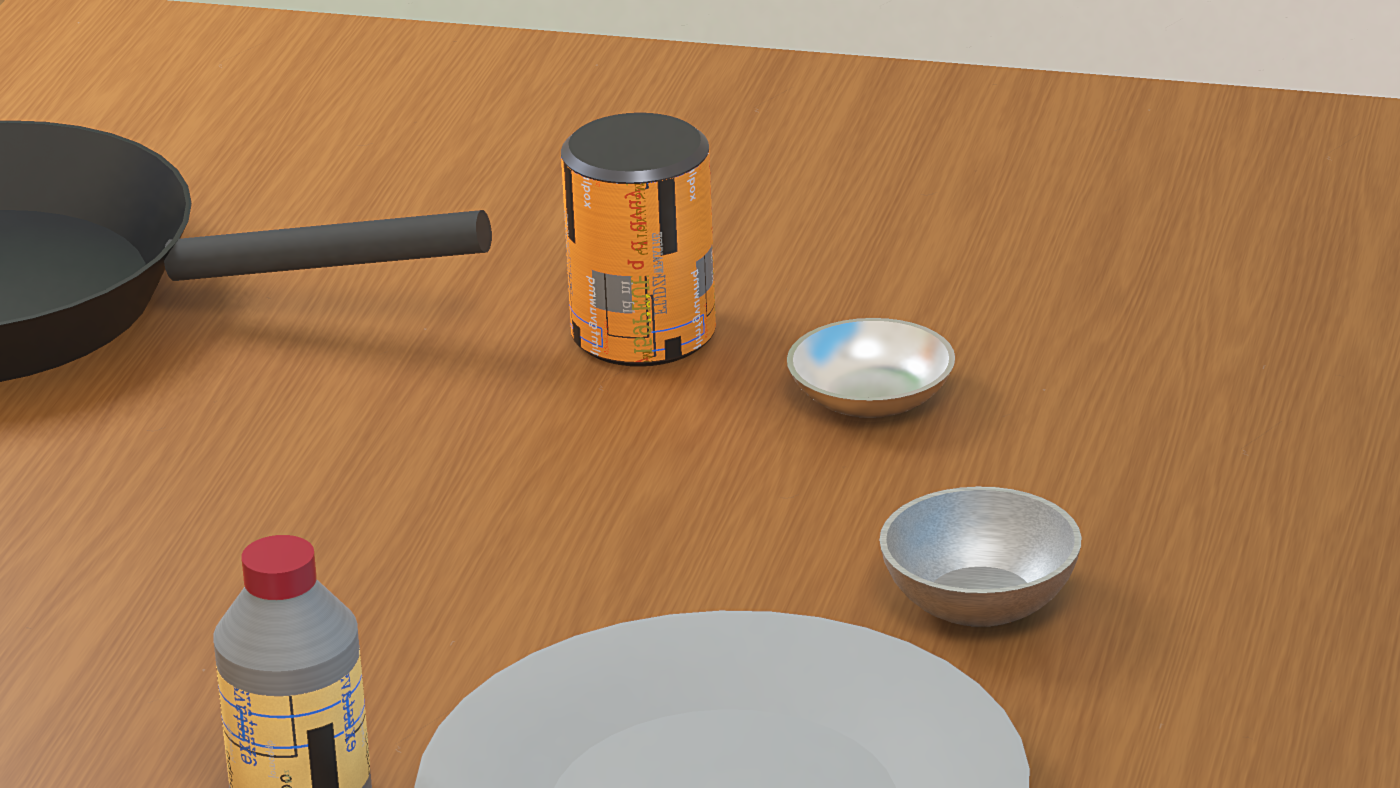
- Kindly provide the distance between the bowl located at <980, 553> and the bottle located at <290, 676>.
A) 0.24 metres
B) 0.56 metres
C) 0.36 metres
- C
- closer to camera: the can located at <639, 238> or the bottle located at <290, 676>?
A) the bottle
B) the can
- A
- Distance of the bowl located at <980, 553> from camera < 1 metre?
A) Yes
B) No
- B
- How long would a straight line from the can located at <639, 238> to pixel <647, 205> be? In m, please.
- 0.02 metres
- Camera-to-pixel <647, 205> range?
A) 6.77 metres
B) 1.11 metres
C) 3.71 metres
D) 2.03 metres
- D
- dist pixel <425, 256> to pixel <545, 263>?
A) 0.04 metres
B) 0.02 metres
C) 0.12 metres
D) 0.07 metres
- C
